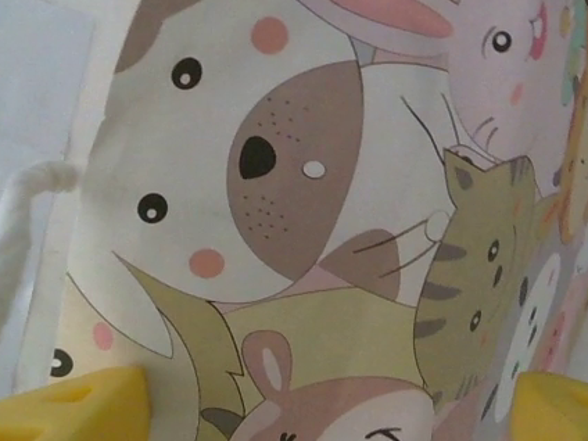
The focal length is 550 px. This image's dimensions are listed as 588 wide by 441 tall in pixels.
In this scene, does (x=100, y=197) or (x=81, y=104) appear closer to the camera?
(x=100, y=197)

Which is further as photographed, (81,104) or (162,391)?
(81,104)

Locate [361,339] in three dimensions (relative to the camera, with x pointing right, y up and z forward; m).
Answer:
(0.013, -0.023, 0.106)

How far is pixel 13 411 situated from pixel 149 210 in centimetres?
3.3

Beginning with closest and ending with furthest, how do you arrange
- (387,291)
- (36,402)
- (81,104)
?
1. (36,402)
2. (387,291)
3. (81,104)

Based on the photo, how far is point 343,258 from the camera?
0.328 ft

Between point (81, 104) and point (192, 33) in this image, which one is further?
point (81, 104)

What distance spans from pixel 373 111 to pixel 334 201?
1.7 cm

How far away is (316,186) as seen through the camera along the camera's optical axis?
0.095m

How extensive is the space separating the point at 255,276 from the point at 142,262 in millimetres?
19

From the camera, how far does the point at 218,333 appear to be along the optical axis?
0.311ft

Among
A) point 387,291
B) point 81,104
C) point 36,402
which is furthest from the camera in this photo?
point 81,104

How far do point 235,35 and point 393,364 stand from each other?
0.070m

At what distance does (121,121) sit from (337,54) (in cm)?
3.7

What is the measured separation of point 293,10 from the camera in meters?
0.087

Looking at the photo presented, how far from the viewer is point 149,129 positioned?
8.5 cm

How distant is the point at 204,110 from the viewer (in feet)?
0.283

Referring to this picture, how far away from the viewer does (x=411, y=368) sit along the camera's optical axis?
0.114m

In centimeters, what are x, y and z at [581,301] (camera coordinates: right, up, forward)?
(12.9, -3.6, 23.7)

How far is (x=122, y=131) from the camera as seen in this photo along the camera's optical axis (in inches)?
3.30

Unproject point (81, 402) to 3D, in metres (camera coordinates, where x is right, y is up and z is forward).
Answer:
(-0.030, -0.025, 0.079)

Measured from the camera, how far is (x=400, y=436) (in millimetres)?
117

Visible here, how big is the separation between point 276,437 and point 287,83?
0.215 ft
